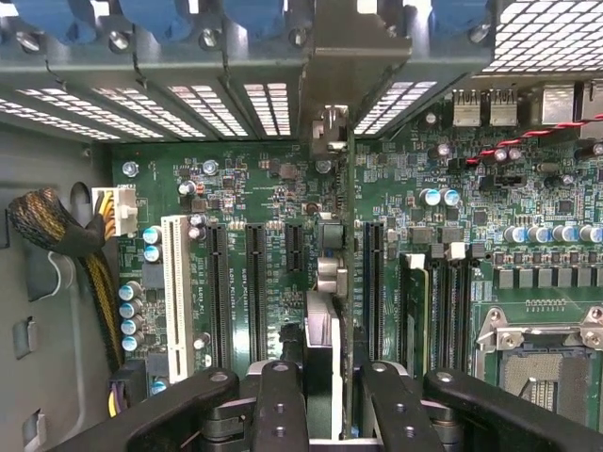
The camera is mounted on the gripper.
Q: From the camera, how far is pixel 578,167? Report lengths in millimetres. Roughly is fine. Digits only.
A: 195
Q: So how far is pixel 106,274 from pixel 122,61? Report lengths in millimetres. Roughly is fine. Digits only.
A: 127
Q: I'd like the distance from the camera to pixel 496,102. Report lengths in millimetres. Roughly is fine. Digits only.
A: 176
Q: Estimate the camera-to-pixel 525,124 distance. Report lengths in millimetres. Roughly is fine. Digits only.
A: 177
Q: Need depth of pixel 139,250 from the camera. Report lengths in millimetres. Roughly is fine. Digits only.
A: 196
